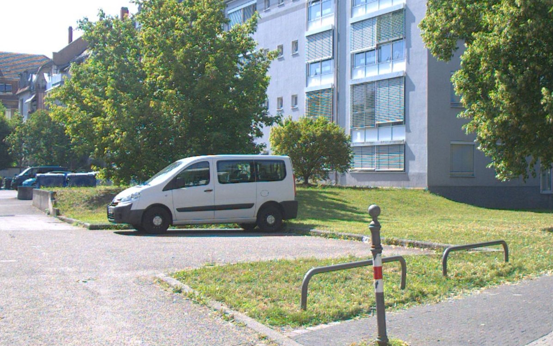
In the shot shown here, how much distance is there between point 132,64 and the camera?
2843 centimetres

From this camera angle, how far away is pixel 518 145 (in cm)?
1876

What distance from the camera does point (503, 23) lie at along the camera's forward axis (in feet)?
58.3

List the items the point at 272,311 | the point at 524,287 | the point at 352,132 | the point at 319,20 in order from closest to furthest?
the point at 272,311 < the point at 524,287 < the point at 352,132 < the point at 319,20

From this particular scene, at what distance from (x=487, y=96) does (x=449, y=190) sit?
1461 cm

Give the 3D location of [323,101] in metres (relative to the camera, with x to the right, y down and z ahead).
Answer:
(2.62, -3.82, 41.65)

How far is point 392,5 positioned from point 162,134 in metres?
15.3

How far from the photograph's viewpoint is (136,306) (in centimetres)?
791

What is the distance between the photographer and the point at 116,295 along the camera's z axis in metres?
8.47

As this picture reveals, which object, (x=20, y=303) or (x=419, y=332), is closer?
(x=419, y=332)

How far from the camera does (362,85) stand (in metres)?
38.4

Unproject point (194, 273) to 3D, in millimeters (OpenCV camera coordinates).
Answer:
(-1060, 1237, 9713)

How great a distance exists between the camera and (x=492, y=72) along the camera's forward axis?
64.9 ft

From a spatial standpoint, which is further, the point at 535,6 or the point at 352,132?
the point at 352,132

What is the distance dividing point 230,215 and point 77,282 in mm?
9607

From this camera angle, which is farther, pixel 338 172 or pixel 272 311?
pixel 338 172

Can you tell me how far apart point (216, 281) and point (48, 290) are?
1.99 meters

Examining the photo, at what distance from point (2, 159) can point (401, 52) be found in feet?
170

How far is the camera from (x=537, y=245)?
13.9m

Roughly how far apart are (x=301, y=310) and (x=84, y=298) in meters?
2.56

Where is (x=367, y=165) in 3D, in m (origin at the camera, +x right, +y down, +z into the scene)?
(4.62, -0.38, 37.94)

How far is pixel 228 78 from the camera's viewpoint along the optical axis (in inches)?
1015

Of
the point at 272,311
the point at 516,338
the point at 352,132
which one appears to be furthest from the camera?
the point at 352,132
